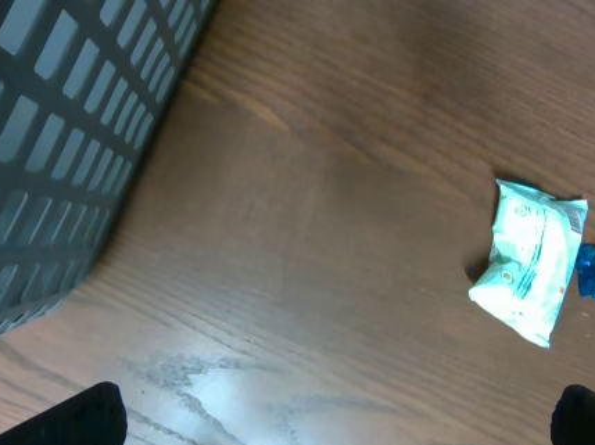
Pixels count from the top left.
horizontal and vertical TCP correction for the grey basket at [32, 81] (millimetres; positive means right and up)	(-119, 55)
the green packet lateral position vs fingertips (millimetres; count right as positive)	140
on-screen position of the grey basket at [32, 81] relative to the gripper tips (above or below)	above
